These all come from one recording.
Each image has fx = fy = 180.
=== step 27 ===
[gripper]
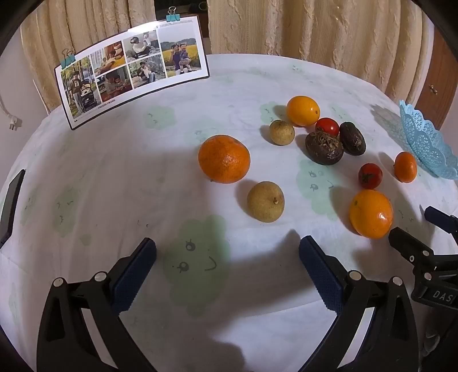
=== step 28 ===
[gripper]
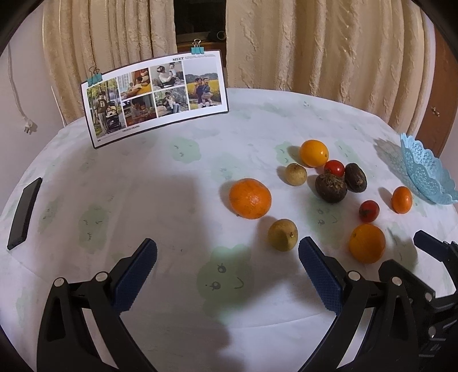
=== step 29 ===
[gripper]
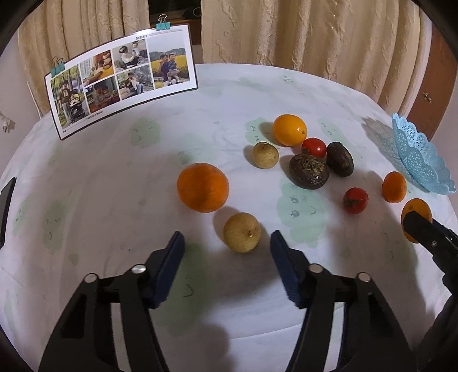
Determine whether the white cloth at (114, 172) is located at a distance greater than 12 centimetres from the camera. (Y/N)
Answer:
Y.
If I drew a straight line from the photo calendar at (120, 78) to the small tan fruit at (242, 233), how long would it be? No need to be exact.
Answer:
Roughly 32 centimetres.
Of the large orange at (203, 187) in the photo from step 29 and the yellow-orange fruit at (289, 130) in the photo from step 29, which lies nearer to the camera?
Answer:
The large orange.
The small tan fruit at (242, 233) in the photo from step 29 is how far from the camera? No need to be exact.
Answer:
Roughly 11 centimetres.
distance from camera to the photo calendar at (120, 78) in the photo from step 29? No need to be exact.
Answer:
Roughly 22 centimetres.
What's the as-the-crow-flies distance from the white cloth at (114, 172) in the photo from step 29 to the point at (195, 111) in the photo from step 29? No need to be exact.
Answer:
Roughly 15 centimetres.
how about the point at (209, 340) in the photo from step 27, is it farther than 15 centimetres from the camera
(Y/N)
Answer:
N.
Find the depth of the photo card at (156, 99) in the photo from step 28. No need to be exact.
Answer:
Roughly 29 centimetres.
